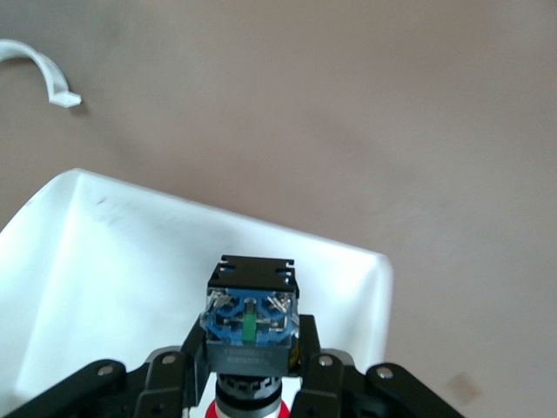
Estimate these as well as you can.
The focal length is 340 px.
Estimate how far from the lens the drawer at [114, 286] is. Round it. 14 inches.
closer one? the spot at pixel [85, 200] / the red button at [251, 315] The red button at [251, 315].
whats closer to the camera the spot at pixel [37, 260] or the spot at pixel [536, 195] The spot at pixel [37, 260].
